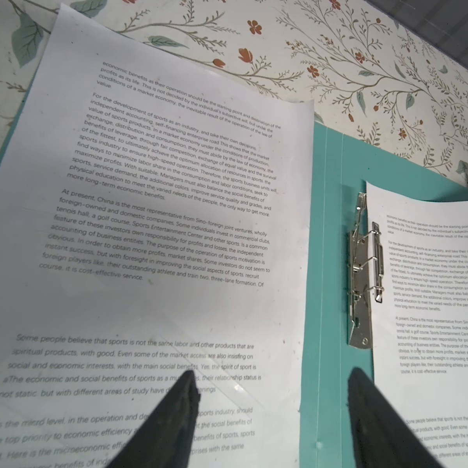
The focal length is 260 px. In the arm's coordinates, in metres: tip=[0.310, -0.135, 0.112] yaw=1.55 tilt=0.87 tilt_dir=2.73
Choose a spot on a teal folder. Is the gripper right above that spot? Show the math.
Teal folder: at (348, 163)
Where the gripper would land: (210, 359)
Gap right in the picture: about 0.133 m
Gap up in the picture: about 0.173 m
Picture right, in the arm's axes = (cos(yaw), sin(yaw)) = (cos(1.55), sin(1.55)) = (0.021, 1.000)
Picture up, in the arm's axes = (-sin(yaw), cos(yaw)) = (-1.000, 0.021)
Move = gap right * picture right + gap up * picture up = 0.133 * (0.021, 1.000) + 0.173 * (-1.000, 0.021) = (-0.170, 0.137) m
Goal = tip + move = (0.310, -0.135) + (-0.170, 0.137) = (0.140, 0.002) m
Length of the move = sqrt((-0.170)^2 + 0.137^2) = 0.218 m
Lined up (within 0.02 m)? 0.218 >= 0.02, so no
